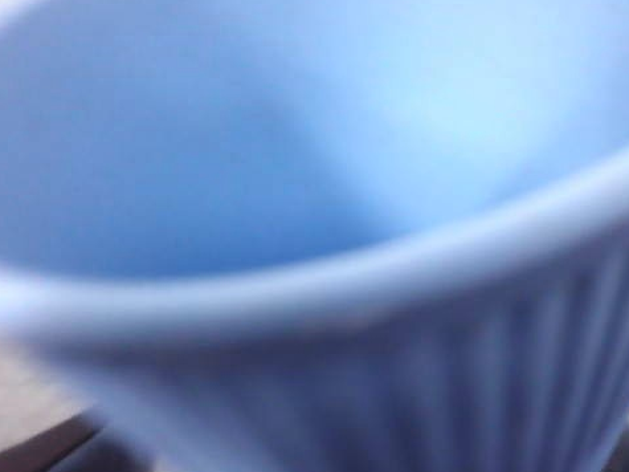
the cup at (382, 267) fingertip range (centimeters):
9.0
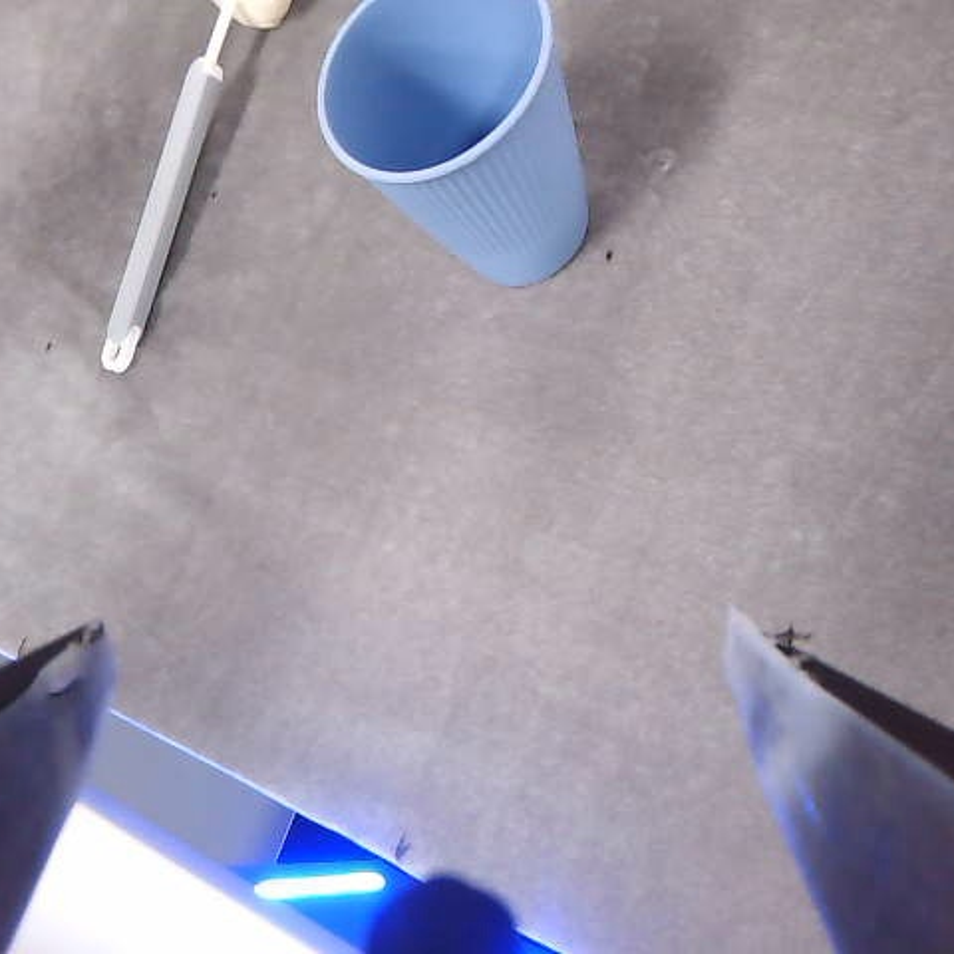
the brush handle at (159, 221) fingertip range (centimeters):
37.9
